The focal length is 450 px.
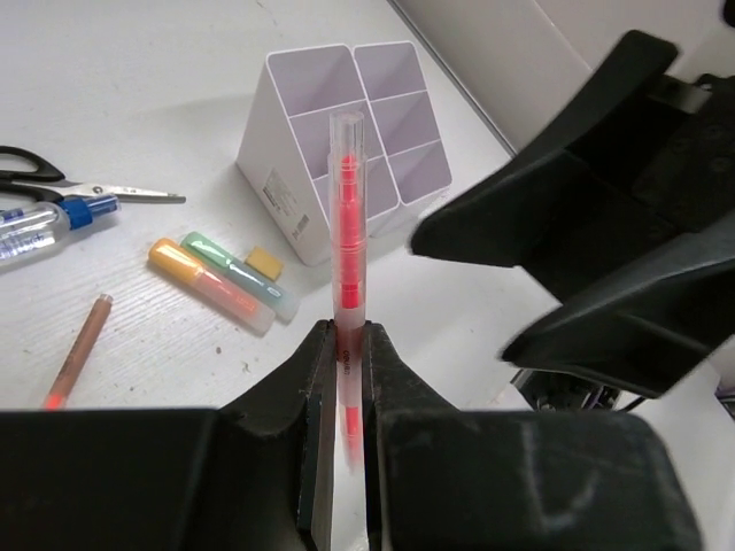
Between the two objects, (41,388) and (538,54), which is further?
(538,54)

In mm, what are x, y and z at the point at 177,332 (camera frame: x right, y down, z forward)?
(-159, 41, 368)

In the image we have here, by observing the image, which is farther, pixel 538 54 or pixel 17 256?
pixel 538 54

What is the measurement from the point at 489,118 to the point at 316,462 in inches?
31.90

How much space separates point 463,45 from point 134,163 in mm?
604

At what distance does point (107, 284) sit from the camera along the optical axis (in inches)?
14.08

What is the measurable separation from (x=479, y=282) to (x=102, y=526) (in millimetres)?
560

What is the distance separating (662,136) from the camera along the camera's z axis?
0.552 ft

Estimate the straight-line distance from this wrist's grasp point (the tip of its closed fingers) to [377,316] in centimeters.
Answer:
32.2

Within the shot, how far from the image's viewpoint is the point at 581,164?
0.570 ft

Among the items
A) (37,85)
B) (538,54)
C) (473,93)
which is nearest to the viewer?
(37,85)

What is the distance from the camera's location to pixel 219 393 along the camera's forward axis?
364 mm

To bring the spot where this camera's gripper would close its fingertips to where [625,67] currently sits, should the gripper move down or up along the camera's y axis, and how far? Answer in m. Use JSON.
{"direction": "up", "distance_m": 0.097}

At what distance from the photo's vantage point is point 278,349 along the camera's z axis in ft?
1.326

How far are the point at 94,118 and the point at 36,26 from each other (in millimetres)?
112

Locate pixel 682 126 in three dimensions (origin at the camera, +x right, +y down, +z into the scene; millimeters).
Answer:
(115, -57, 164)

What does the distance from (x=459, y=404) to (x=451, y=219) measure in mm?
359

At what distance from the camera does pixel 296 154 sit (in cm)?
38.1

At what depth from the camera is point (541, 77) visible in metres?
0.715

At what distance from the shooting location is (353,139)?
0.106 meters

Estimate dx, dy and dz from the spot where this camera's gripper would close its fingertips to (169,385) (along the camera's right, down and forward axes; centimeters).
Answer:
(-15.1, 6.4, 19.9)

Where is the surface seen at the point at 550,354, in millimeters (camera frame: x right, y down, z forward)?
(52, 21, 130)

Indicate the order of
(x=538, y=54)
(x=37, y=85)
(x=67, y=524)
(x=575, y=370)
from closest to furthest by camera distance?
1. (x=67, y=524)
2. (x=575, y=370)
3. (x=37, y=85)
4. (x=538, y=54)

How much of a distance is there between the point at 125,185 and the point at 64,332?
14.3 centimetres

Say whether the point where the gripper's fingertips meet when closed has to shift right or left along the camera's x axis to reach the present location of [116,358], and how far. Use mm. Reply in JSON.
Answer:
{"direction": "left", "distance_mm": 187}

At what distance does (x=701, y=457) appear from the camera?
62.4cm

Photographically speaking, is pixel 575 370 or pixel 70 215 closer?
pixel 575 370
